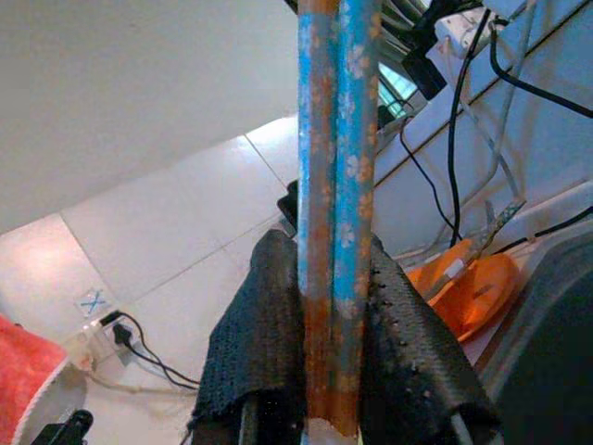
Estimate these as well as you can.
How far is the spot at (233, 406) away from the spot at (501, 61)? (Unit: centimetres)
=> About 47.3cm.
Can you estimate how far the spot at (422, 45) is from the spot at (486, 30)? (Unit: centimetres)
=> About 11.7cm.
Work out which of the spot at (268, 183) and the spot at (233, 406) is closer to the camera.
=> The spot at (233, 406).
